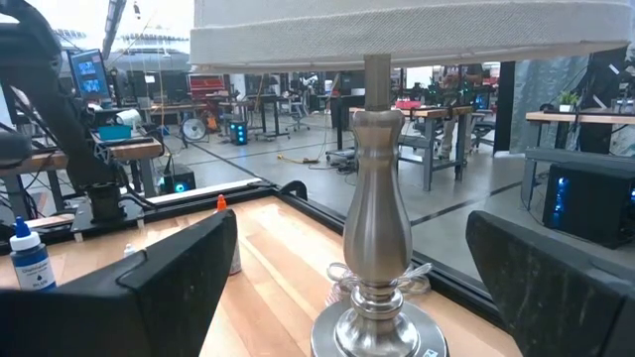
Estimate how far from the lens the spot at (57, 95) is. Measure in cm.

48.7 centimetres

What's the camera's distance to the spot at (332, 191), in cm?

309.9 centimetres

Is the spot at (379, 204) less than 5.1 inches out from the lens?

no

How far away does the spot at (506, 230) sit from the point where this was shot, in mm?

87 millimetres

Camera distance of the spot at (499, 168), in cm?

405.7 centimetres

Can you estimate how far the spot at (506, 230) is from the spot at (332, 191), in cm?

301.6 centimetres

